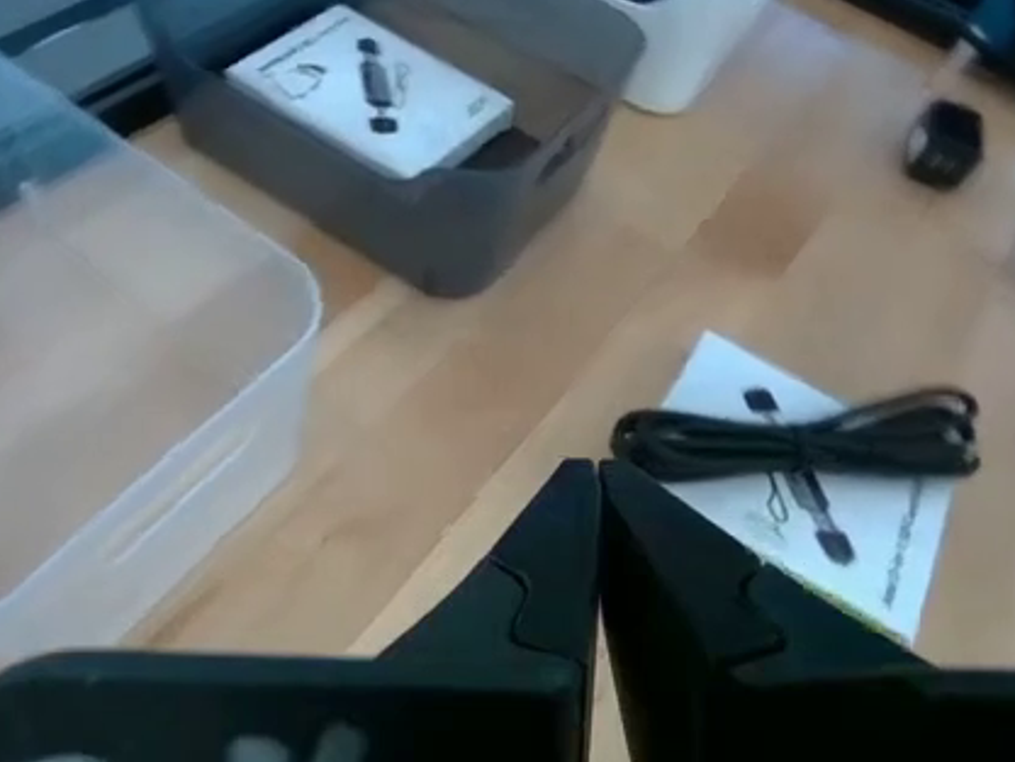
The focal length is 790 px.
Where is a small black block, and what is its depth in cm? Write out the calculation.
Position in the image: (943, 154)
Edge pixels: (927, 183), (965, 106)
Apparent size = sqrt((965 - 927)**2 + (183 - 106)**2) = 86 px
Real size ~ 4.9 cm
Depth = focal length * real size / apparent size = 790 * 4.9 / 86 = 45.0 cm
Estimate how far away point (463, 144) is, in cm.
38.2
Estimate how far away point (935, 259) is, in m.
0.415
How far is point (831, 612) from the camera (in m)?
0.065
